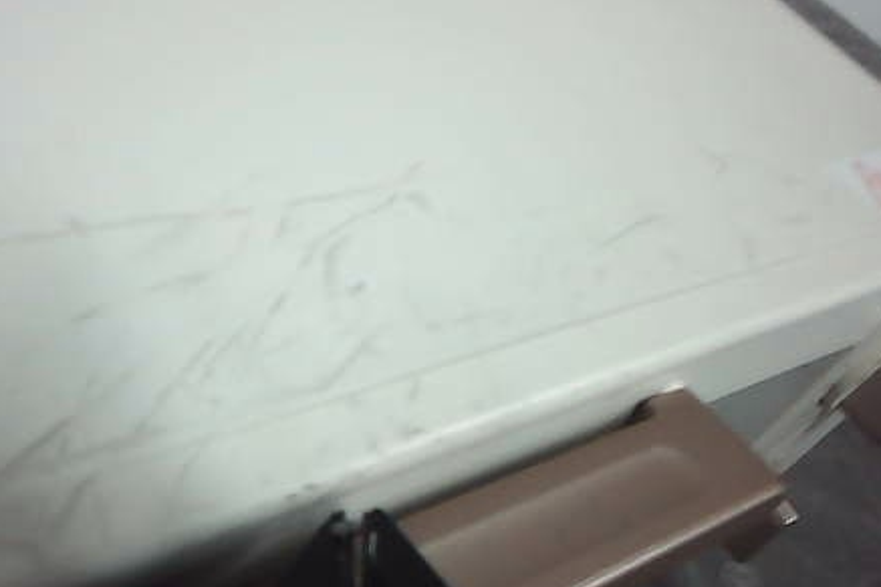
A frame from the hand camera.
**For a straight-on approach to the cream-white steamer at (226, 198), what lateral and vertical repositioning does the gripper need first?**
2.5cm to the left and 3.4cm up

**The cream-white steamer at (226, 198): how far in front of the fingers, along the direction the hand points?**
About 5.4cm

